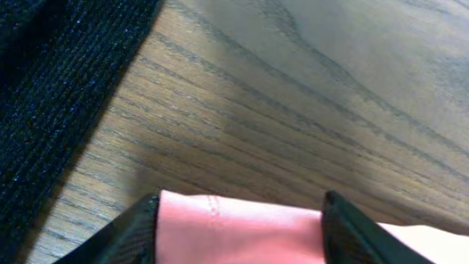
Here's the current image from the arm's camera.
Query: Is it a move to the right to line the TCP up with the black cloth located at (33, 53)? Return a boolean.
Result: False
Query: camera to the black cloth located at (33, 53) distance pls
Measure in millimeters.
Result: 103 millimeters.
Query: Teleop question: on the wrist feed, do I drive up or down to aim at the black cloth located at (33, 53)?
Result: Up.
